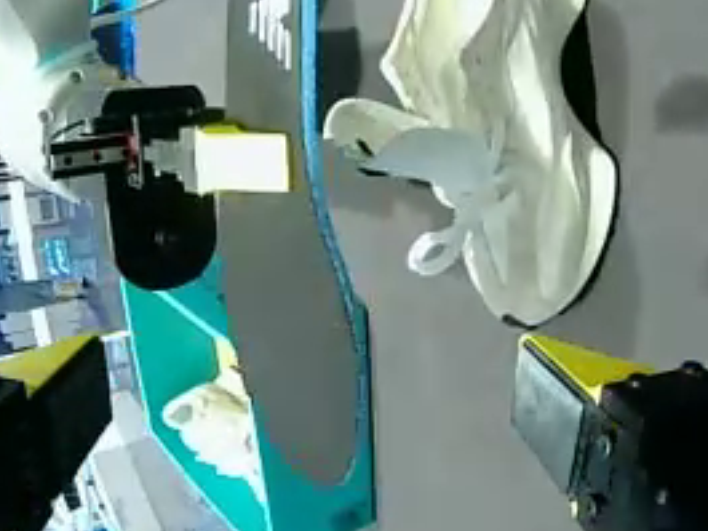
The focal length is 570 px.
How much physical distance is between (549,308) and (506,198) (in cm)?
8.3

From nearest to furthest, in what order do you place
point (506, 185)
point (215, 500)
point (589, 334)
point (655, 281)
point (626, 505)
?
point (626, 505)
point (506, 185)
point (655, 281)
point (589, 334)
point (215, 500)

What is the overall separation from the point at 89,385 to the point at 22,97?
33.0cm

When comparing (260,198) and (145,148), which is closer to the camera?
(260,198)

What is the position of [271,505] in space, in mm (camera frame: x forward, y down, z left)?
(541, 250, 80)

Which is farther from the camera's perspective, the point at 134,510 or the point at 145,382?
the point at 134,510

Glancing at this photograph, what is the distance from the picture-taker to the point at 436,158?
268 mm

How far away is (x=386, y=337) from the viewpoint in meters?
0.553

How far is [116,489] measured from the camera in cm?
438.6

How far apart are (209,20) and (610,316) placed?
60.6 cm

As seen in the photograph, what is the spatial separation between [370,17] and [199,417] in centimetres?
53.3

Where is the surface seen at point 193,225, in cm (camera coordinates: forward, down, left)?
(30.4, -2.0, 8.8)

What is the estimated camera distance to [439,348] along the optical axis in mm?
499

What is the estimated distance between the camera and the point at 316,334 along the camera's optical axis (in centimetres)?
22.2

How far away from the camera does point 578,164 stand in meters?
0.314

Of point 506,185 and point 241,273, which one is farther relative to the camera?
point 506,185

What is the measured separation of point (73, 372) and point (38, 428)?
0.60 inches

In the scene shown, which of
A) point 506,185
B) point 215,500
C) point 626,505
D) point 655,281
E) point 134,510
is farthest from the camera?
point 134,510

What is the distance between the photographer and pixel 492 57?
0.866 ft

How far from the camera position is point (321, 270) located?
0.684 ft

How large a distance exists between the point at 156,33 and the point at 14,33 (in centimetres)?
56.6

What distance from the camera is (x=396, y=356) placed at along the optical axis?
1.795 ft

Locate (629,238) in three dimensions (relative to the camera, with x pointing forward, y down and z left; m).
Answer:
(0.336, -0.010, -0.177)
